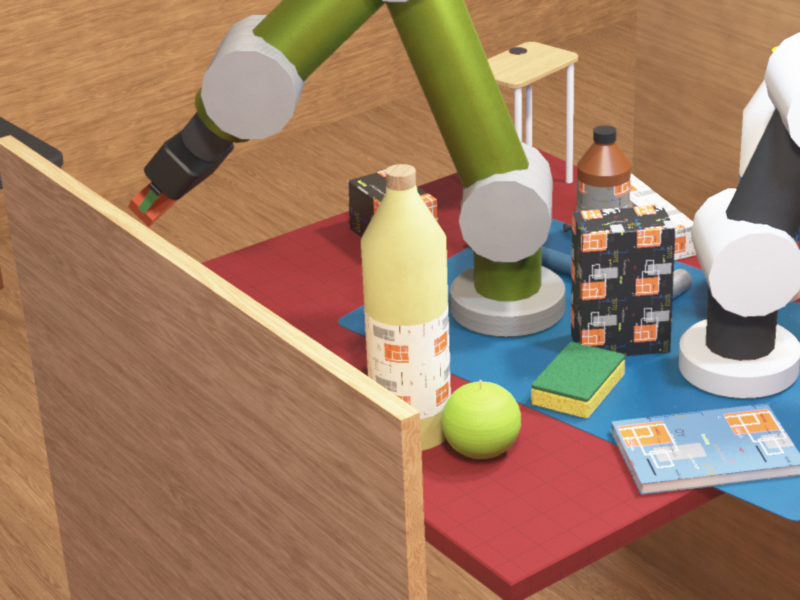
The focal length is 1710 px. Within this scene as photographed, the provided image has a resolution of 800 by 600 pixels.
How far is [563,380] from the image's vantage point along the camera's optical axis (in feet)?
6.23

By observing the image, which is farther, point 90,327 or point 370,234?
point 90,327

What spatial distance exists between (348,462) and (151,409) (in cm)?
40.9

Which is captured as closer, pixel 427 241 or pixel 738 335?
pixel 427 241

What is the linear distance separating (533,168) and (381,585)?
2.049 ft

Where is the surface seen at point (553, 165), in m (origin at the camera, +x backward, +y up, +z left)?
(-2.473, 0.195, -0.222)

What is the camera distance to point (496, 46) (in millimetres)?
5145

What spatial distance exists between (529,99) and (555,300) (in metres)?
0.46

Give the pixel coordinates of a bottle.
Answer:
(408, 302)

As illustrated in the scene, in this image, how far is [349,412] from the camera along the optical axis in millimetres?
1513

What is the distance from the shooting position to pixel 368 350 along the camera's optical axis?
1811 mm

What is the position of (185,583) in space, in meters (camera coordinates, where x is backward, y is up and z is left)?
(-1.969, -0.327, 0.247)

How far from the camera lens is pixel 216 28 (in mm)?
4453

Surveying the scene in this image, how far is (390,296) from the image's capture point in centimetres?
174.9

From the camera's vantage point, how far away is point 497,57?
2.34 metres

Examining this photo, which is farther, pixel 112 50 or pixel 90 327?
pixel 112 50

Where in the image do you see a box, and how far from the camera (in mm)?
[623,279], 1942 mm

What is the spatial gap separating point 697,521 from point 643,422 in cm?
107.6

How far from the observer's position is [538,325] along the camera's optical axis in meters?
2.04
